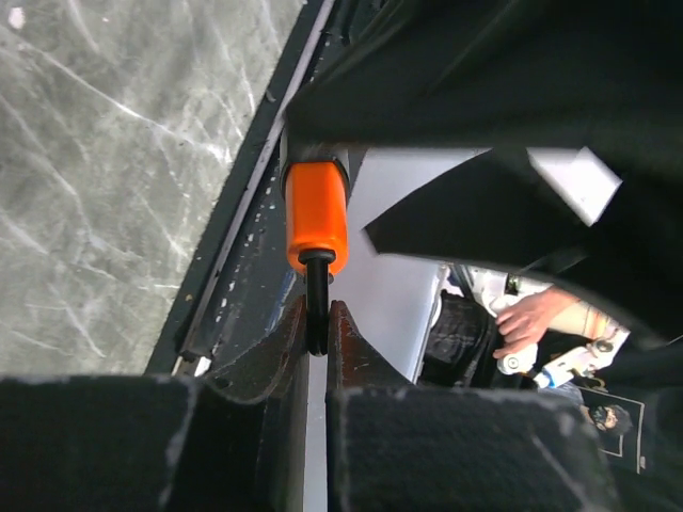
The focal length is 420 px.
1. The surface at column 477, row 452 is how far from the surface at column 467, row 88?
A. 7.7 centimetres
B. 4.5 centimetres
A. 7.7 centimetres
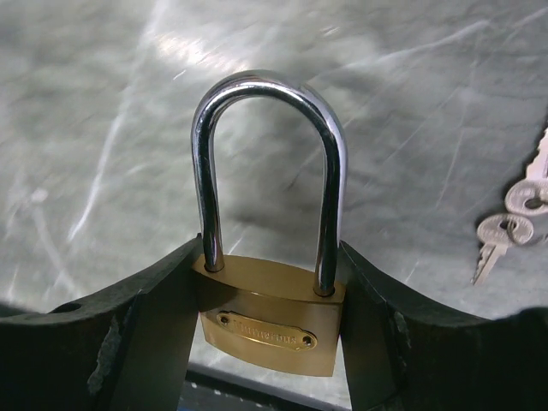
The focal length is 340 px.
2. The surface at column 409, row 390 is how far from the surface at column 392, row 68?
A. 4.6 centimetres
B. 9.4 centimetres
B. 9.4 centimetres
